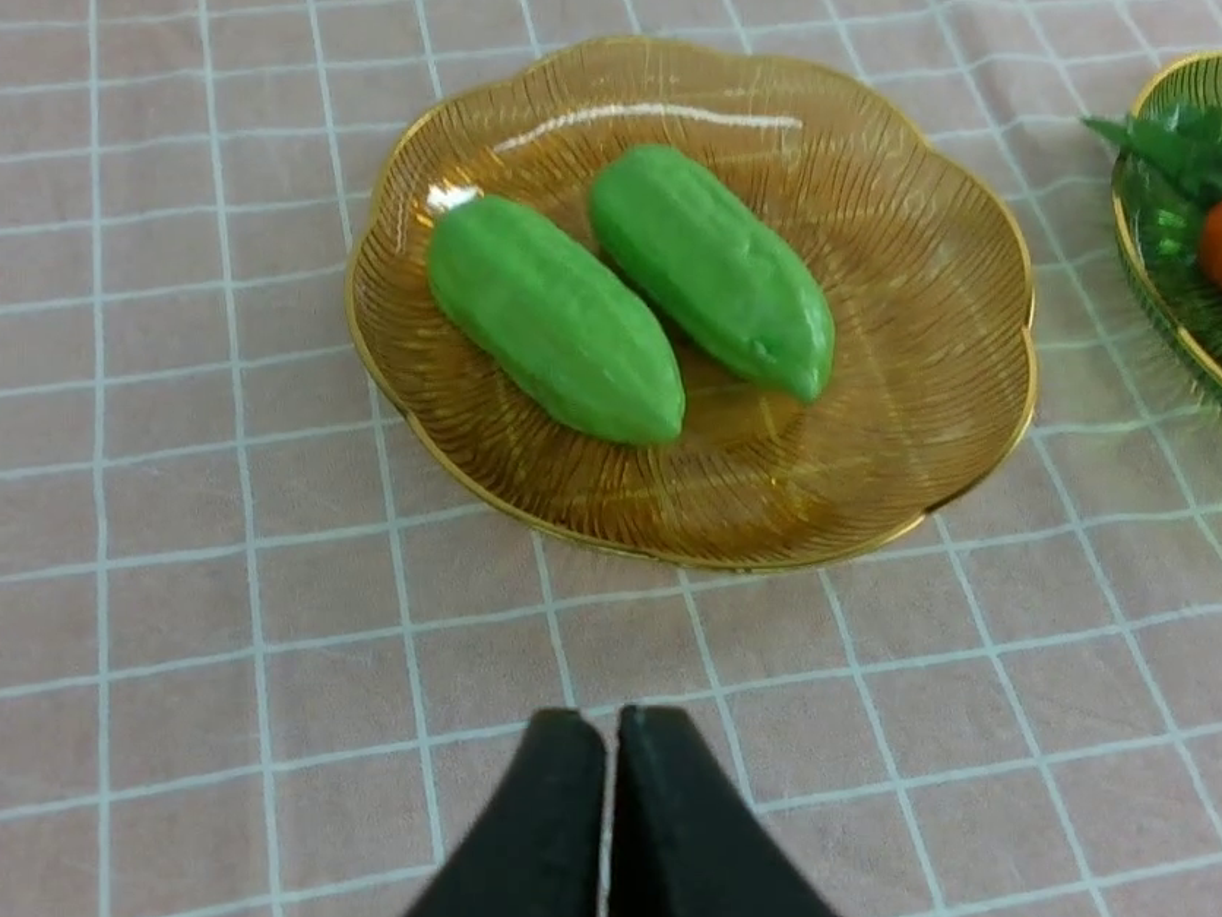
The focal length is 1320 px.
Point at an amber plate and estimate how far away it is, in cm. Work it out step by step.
Location: (788, 486)
Edge pixels: (355, 252), (1033, 358)
Size in the image = √((1033 - 355)² + (358 - 252)²) = 686 px
Actual size ≈ 24.4 cm
Distance from the camera = focal length × actual size / size in the image = 1320 × 24.4 / 686 = 47.0 cm
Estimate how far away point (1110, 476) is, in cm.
48.1
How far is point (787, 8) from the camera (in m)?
0.620
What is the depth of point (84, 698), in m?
0.408
